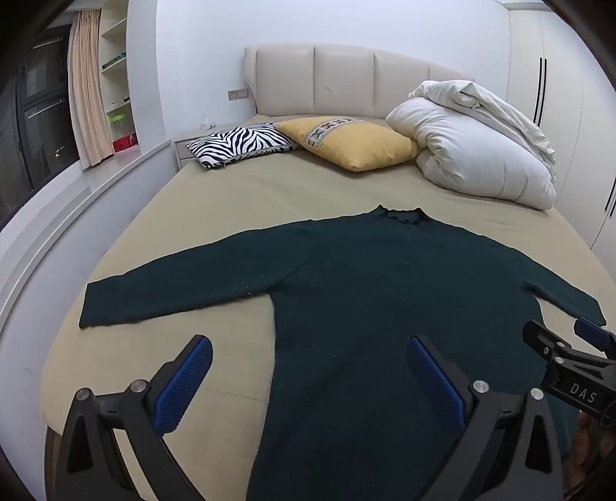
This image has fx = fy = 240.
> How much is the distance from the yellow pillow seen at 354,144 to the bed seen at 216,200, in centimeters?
About 39.7 centimeters
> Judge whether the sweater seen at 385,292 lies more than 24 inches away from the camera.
No
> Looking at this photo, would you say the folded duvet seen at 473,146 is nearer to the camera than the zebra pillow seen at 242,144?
Yes
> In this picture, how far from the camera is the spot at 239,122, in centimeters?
About 168.3 centimeters
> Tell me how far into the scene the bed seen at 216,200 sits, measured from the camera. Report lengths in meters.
About 0.495 meters
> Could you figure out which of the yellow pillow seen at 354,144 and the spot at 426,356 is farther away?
The yellow pillow seen at 354,144
